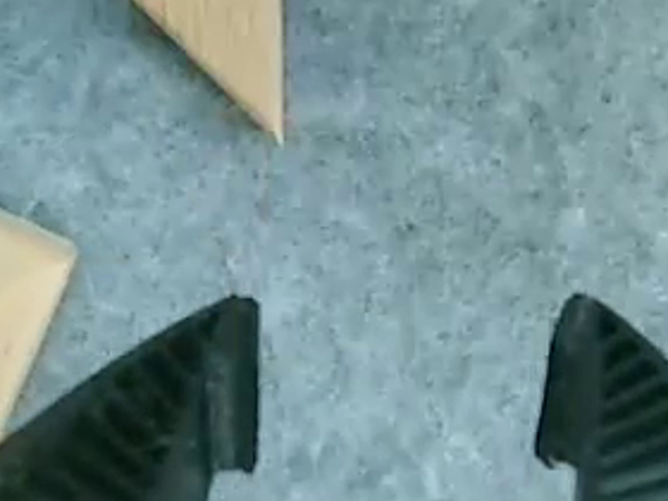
i need the depth for the point at column 342, row 487
(in inches) Just the number.
7.0
How much distance separates the camera from the point at column 621, row 163, in inches? Just the number.
6.6
Report the depth value at the point at column 397, row 25. (in inches) Just the number.
6.5
Compute the norm of the vector from the point at column 8, row 89 to the point at column 342, row 487. (in inches) Just the number.
3.2
